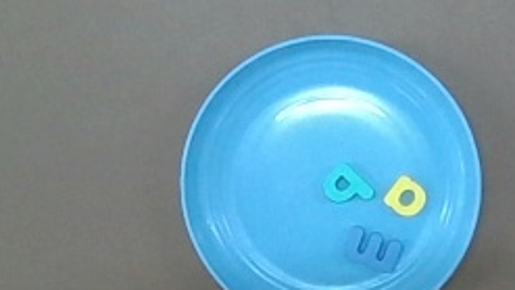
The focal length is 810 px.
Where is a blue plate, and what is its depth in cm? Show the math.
Pixel: (334, 186)
Edges: (182, 184), (480, 184)
Size in pixels = 480 - 182 = 298 px
True size: about 19.7 cm
Distance from the camera = focal length * true size / size in pixels = 810 * 19.7 / 298 = 53.5 cm
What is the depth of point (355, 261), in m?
0.56
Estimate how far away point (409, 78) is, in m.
0.53
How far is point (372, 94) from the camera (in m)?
0.54
